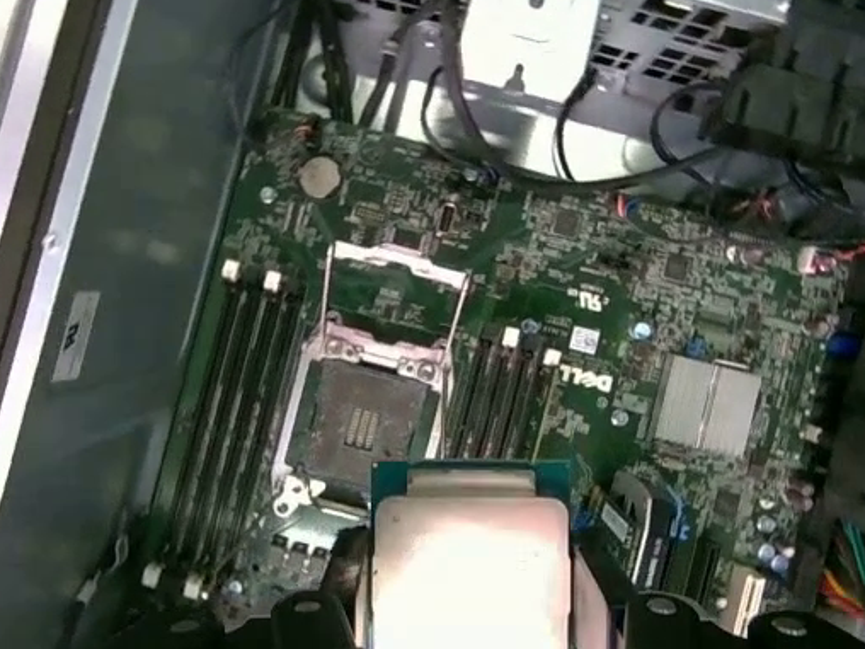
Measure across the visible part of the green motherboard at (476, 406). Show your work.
Real size ≈ 30.1 cm
Opposite edges: (193, 344), (790, 475)
Size in the image = √((790 - 193)² + (475 - 344)²) = 611 px
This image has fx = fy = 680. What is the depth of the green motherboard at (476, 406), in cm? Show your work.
Distance from the camera = focal length × real size / size in the image = 680 × 30.1 / 611 = 33.5 cm
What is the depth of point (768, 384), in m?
0.332
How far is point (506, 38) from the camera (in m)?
0.255
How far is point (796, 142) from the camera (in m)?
0.263
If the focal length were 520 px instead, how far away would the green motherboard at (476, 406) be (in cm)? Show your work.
Distance from the camera = focal length × real size / size in the image = 520 × 30.1 / 611 = 25.6 cm
